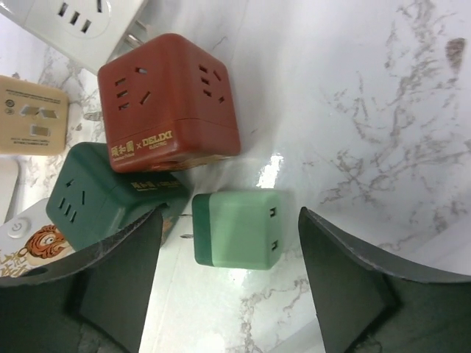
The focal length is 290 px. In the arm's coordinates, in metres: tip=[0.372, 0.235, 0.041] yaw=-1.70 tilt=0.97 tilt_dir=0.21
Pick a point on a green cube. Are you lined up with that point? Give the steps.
Green cube: pixel (110, 195)
Where the gripper would land if lowered vertically: (231, 217)
Gap right in the image ≈ -0.055 m
Gap up in the image ≈ 0.012 m
Image right, in the arm's axes = (cos(yaw), sin(yaw)) = (cos(-1.70), sin(-1.70)) = (-0.129, -0.992)
Image up, in the arm's axes = (-sin(yaw), cos(yaw)) = (0.992, -0.129)
Move = gap right * image right + gap up * image up = -0.055 * (-0.129, -0.992) + 0.012 * (0.992, -0.129) = (0.019, 0.053) m
Goal = tip + move = (0.372, 0.235) + (0.019, 0.053) = (0.391, 0.288) m
Length of the move = sqrt(0.019^2 + 0.053^2) = 0.056 m
Lined up (within 0.02 m)? 0.056 >= 0.02, so no
